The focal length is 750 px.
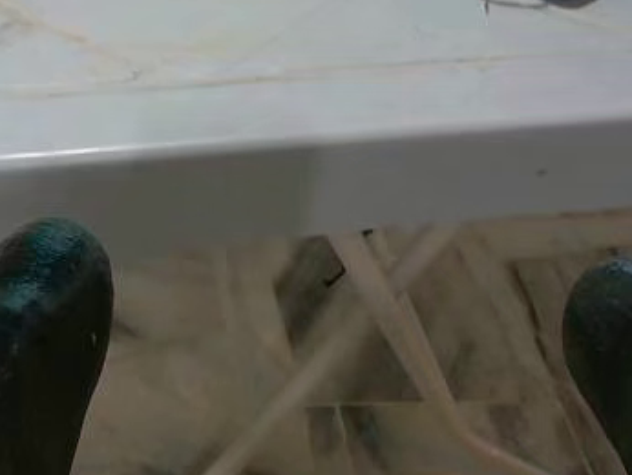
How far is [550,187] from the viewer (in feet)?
0.798

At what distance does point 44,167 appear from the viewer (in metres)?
0.200

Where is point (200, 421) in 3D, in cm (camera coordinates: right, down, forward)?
(-14.8, 23.1, 93.0)

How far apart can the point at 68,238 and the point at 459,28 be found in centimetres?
20.2

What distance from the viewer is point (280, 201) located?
0.220m

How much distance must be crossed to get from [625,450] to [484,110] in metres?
0.157

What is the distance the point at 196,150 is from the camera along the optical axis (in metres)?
0.209

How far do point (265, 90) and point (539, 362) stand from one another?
0.901 metres

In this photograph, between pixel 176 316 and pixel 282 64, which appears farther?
pixel 176 316

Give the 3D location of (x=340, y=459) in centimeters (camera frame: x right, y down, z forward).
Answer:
(2.9, 27.4, 91.9)

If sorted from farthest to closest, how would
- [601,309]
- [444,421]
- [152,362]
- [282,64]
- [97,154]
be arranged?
[152,362], [444,421], [282,64], [97,154], [601,309]

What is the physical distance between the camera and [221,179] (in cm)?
21.0

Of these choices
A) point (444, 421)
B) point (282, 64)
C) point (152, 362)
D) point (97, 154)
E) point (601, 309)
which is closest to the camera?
point (601, 309)

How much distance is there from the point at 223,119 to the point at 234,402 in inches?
30.53

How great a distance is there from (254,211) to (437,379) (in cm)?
56.4

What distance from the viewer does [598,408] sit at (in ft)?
0.320

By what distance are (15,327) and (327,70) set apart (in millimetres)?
184

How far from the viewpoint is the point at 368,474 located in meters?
0.911

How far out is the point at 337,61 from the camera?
244mm

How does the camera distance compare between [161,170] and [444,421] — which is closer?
[161,170]

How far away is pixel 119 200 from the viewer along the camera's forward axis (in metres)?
0.206

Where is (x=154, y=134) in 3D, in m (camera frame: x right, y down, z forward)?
(-0.047, -0.030, 0.212)

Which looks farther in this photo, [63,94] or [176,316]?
[176,316]
